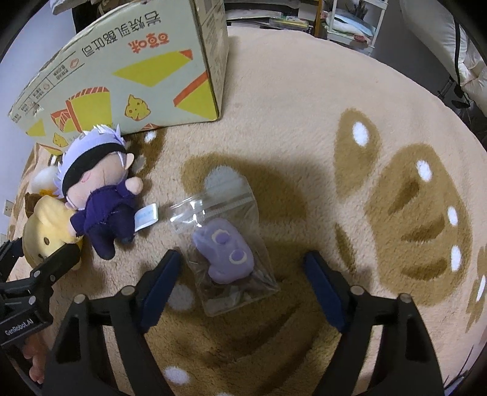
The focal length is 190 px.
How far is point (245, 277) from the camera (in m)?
0.109
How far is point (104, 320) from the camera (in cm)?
5.4
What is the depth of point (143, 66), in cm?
8.3
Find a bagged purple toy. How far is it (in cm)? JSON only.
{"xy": [224, 253], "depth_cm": 10.7}
